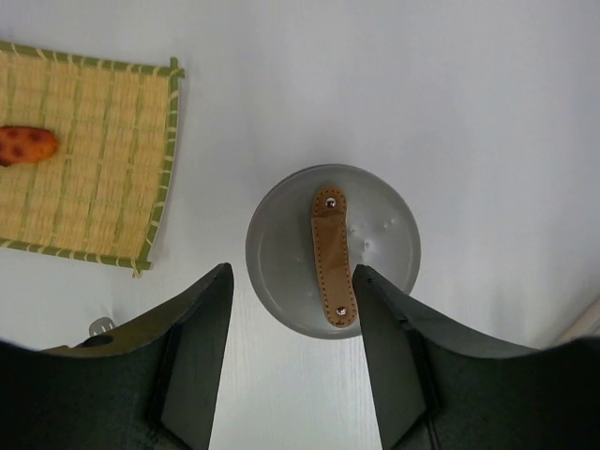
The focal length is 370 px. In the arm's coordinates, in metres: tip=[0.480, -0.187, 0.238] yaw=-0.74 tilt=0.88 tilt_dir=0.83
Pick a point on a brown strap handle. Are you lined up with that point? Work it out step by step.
Brown strap handle: pixel (333, 254)
Where the gripper would land if lowered straight down: (298, 262)
Gap right in the picture ≈ 0.020 m
Gap up in the picture ≈ 0.005 m
Picture right, in the arm's axes = (cos(yaw), sin(yaw)) = (cos(-0.74), sin(-0.74)) = (0.738, -0.674)
Picture up, in the arm's axes = (-sin(yaw), cos(yaw)) = (0.674, 0.738)
Move = gap right × picture right + gap up × picture up = 0.020 × (0.738, -0.674) + 0.005 × (0.674, 0.738) = (0.018, -0.010) m
Target = tip + move = (0.480, -0.187) + (0.018, -0.010) = (0.498, -0.197) m
Length of the move = √(0.018² + (-0.010)²) = 0.021 m
Lined up (within 0.02 m)? 0.021 ≥ 0.02, so no
